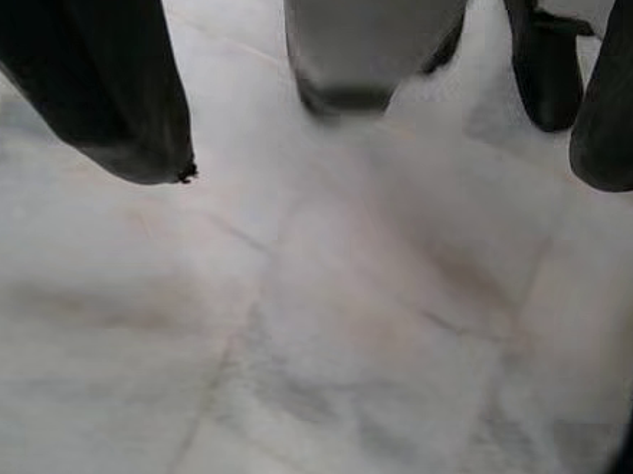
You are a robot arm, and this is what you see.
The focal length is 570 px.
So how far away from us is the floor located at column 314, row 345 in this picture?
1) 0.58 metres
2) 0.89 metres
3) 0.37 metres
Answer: 1
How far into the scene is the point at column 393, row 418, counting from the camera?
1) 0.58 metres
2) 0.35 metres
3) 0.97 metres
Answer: 1
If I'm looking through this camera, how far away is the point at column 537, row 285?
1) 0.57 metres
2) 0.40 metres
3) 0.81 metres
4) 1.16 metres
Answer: 1
